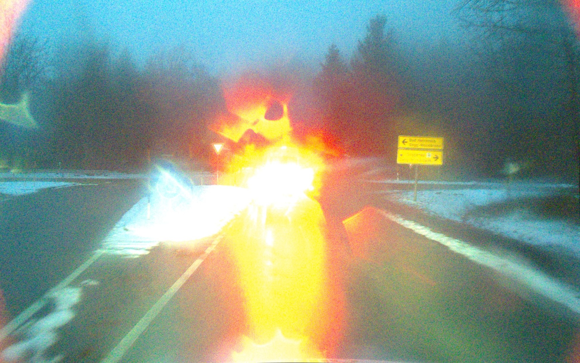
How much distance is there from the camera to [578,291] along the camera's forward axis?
6.47 meters

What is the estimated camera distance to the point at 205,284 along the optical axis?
672cm

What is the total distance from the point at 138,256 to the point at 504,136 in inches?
606

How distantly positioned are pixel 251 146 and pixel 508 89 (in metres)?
17.2

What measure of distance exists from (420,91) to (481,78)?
4.67 m

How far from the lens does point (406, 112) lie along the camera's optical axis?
24.5m

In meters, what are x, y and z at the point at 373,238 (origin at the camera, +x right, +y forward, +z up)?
(1.92, 11.85, -1.38)

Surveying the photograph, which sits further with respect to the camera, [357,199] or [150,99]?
[357,199]

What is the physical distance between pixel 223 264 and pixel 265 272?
821 mm

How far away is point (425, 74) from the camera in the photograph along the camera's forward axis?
79.0 feet

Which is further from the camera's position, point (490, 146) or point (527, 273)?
point (490, 146)

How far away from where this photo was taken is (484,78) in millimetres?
20161

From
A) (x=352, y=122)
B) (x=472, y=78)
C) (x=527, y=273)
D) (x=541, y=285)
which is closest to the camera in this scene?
(x=541, y=285)

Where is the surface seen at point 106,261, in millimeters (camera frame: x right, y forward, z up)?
(-3199, 8268, -1341)

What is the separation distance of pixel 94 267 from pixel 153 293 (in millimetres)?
1901

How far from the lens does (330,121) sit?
67.3 m

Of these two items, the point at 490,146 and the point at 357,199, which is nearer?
the point at 490,146

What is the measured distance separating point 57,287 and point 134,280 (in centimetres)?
98

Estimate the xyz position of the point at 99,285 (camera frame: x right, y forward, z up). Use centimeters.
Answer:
(-260, 652, -136)

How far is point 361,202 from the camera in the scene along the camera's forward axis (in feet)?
80.5

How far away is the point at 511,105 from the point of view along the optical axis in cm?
1936

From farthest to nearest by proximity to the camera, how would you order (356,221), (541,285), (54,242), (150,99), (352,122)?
(352,122) → (356,221) → (150,99) → (54,242) → (541,285)

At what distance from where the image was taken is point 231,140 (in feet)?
109
